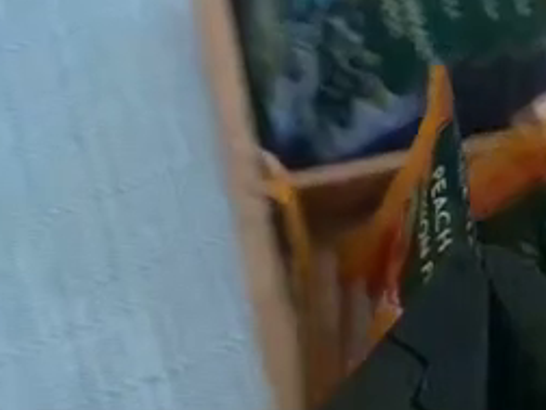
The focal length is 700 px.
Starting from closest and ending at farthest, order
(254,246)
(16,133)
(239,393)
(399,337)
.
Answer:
(399,337) → (254,246) → (239,393) → (16,133)

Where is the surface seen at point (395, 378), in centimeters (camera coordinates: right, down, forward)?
(1.2, 1.6, 6.6)

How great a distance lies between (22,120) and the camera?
22.7 centimetres

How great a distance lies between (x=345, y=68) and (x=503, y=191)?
0.192ft

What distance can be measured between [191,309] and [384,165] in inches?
2.97

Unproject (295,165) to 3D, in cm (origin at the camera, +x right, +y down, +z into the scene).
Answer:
(0.6, -0.9, 17.0)

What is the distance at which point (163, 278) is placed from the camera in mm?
210

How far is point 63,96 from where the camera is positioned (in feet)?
0.749

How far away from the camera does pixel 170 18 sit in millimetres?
234

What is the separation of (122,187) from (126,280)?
1.09 inches

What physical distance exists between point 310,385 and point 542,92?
0.080 m

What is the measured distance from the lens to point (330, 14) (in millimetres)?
183

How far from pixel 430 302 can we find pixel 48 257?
153 mm

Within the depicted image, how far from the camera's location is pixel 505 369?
0.083 meters

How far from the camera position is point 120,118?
0.225 metres

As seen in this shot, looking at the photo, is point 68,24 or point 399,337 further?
point 68,24

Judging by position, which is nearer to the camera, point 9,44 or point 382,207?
point 382,207

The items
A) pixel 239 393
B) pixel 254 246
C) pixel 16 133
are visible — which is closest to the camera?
pixel 254 246

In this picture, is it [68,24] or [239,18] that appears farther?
[68,24]

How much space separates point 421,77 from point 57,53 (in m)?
0.125

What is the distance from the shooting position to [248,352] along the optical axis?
7.94 inches

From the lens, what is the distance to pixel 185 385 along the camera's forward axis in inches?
7.90

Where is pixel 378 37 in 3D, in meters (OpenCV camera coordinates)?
(0.026, -0.041, 0.169)
